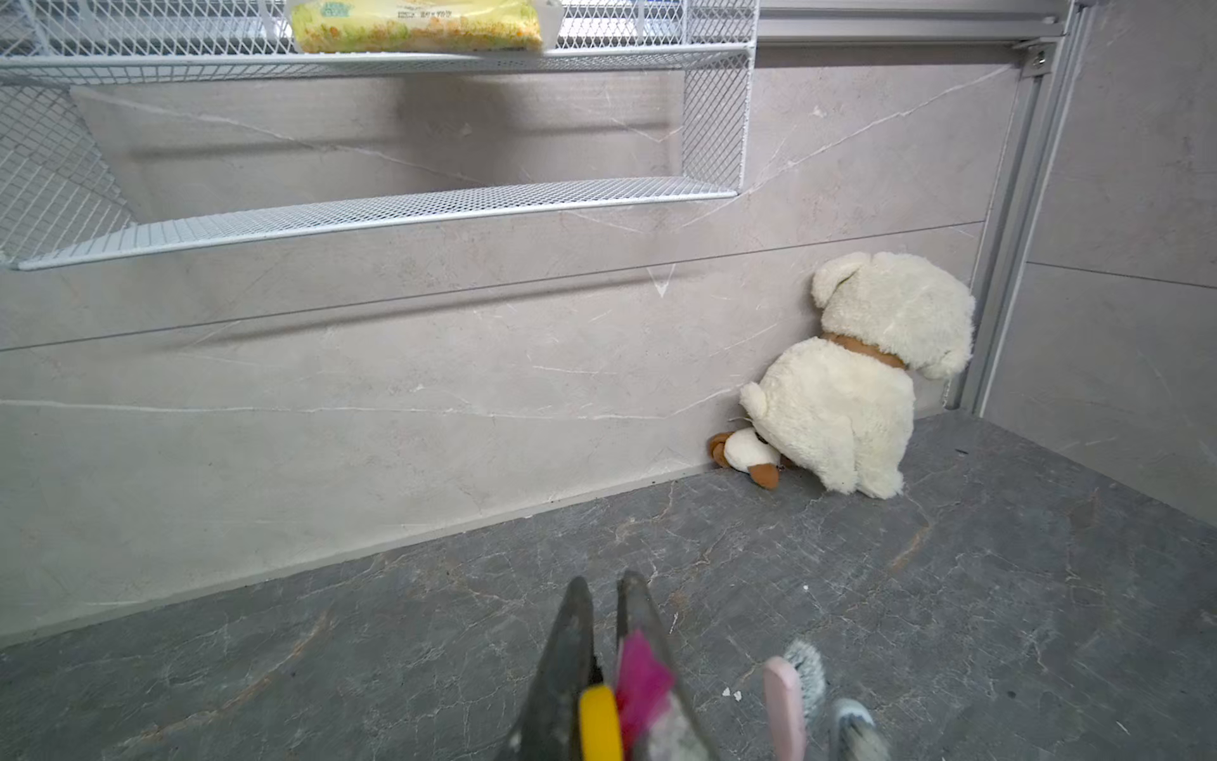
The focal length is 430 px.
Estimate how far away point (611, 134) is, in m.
0.384
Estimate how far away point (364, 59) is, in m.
0.218
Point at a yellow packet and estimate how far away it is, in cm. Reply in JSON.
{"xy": [422, 26], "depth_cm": 21.1}
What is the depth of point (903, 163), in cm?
47.6
